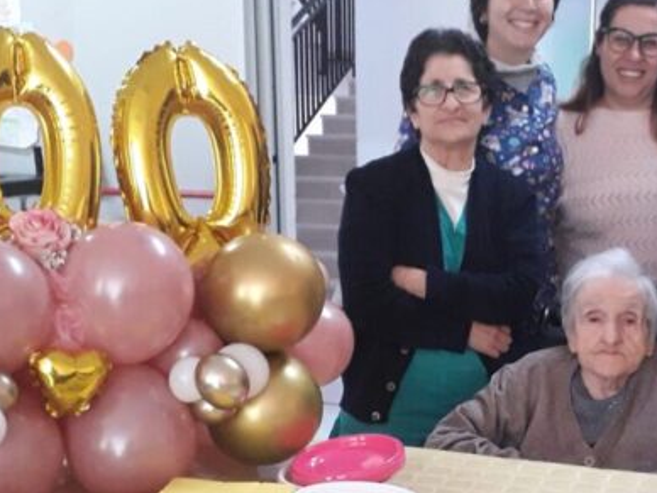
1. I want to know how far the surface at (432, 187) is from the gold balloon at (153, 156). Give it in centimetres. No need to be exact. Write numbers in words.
Eighty-nine centimetres.
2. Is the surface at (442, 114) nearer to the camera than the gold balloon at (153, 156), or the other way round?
The gold balloon at (153, 156).
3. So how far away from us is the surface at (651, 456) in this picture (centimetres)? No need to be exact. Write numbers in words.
Three hundred two centimetres.
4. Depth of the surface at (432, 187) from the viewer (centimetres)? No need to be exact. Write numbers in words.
Three hundred twenty-four centimetres.
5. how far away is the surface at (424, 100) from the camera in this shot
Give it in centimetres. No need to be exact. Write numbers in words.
Three hundred eighteen centimetres.
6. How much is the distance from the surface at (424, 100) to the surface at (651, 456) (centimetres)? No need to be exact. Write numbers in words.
Eighty-one centimetres.
